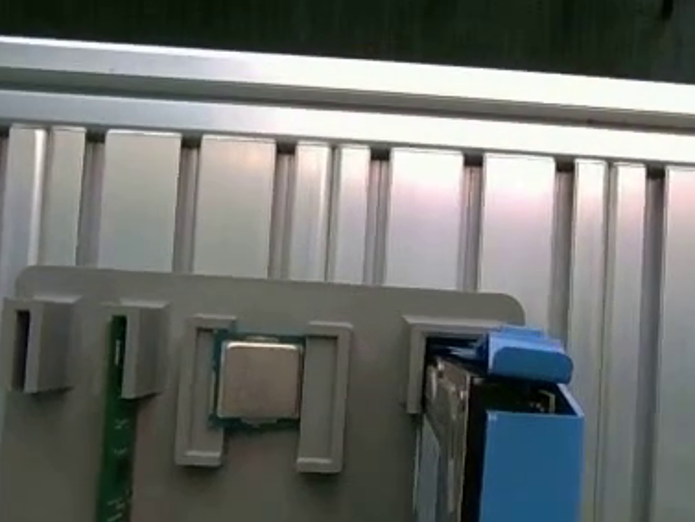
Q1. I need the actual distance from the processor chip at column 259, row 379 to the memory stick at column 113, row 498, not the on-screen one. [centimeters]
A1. 6.9 centimeters

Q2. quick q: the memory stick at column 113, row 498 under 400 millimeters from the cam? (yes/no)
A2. yes

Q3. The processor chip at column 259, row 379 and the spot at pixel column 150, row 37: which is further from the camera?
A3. the spot at pixel column 150, row 37

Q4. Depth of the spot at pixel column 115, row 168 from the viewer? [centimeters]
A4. 31.4 centimeters

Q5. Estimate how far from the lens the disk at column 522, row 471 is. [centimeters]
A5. 14.1 centimeters

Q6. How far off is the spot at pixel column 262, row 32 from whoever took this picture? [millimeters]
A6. 1161 millimeters

